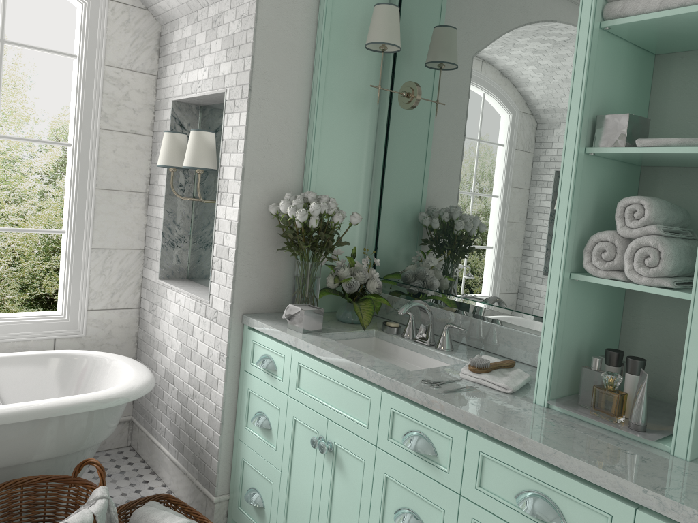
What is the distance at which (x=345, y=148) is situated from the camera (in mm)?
3237

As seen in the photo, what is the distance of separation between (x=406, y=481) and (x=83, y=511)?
1.23m

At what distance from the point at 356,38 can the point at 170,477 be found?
8.77 feet

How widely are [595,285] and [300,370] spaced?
4.15 ft

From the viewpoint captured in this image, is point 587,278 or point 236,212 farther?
point 236,212

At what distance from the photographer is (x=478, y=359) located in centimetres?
229

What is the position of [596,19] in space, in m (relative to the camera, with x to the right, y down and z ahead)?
(0.79, -0.69, 1.93)

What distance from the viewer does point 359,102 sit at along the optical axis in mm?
3264

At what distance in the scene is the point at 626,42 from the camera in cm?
206

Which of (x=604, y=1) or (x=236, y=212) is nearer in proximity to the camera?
(x=604, y=1)

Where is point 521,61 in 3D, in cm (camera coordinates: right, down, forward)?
(75, -76, 265)

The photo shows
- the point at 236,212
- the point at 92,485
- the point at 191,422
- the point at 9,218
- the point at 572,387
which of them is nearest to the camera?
the point at 572,387

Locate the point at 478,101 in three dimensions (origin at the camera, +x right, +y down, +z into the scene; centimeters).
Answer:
(61, -63, 282)

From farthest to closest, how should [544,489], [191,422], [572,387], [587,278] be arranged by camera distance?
[191,422]
[572,387]
[587,278]
[544,489]

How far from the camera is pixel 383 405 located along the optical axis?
2.20 m

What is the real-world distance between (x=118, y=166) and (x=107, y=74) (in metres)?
0.55

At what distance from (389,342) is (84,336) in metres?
2.01

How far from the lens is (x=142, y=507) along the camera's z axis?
2.66m

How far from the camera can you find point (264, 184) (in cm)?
302

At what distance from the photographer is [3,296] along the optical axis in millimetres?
7977

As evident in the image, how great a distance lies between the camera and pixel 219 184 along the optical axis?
3.12 m

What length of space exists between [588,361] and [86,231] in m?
2.92

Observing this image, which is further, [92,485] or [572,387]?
[92,485]
